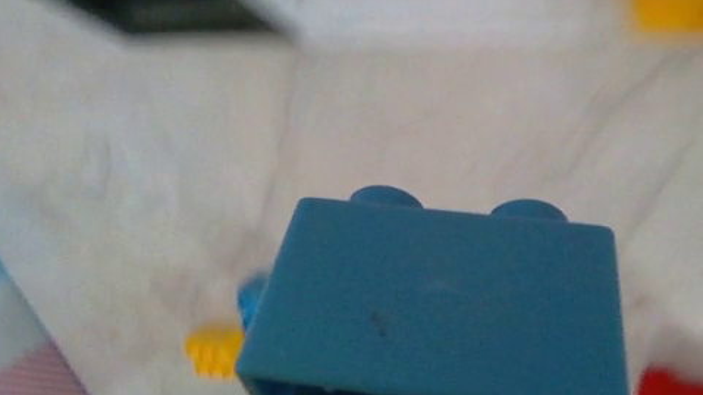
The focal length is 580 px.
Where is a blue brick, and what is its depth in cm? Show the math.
Position in the image: (430, 361)
Opposite edges: (242, 354), (628, 388)
Span in pixels = √((628 − 242)² + (388 − 354)²) = 387 px
True span ≈ 3.4 cm
Distance from the camera = focal length × true span / span in pixels = 580 × 3.4 / 387 = 5.1 cm
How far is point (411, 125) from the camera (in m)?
0.254
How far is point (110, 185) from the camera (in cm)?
41.2
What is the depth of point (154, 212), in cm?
39.5
